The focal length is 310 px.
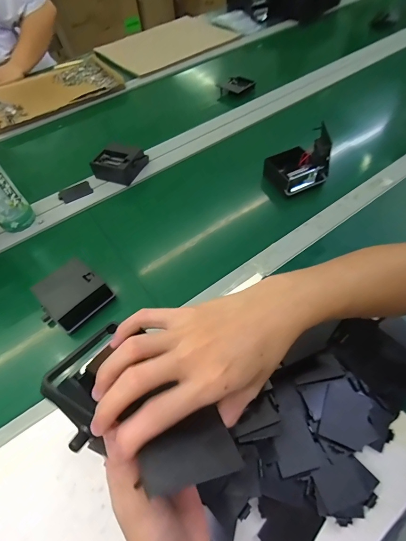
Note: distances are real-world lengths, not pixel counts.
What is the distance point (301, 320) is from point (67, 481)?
0.33m

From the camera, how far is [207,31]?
124.1 cm

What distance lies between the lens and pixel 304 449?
13.30 inches

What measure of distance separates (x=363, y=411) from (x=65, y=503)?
351 millimetres

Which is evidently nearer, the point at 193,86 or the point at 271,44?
the point at 193,86

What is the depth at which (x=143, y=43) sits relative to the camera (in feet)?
4.56

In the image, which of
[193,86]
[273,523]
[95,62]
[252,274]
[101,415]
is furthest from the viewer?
[95,62]

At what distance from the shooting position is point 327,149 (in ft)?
2.00

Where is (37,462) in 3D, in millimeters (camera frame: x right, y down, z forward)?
(-197, 228, 364)

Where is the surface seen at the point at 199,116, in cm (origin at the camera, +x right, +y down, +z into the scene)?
(-1.0, -47.9, 95.3)

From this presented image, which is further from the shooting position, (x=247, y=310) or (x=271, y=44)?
(x=271, y=44)

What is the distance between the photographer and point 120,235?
1.02 meters

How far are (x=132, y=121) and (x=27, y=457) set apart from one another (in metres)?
0.96

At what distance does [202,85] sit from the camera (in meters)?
0.89

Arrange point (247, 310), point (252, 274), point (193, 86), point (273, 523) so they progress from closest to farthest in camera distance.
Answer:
point (247, 310)
point (273, 523)
point (252, 274)
point (193, 86)

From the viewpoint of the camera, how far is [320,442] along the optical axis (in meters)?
0.34

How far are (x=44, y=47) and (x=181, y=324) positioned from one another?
1247mm

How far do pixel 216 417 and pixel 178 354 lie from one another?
0.08 m

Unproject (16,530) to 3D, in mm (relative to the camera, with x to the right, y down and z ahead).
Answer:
(-198, 277, 325)

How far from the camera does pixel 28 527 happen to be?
1.073ft

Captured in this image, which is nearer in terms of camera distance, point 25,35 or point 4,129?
point 4,129

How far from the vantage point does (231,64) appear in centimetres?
134.9

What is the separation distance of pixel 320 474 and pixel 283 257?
302mm
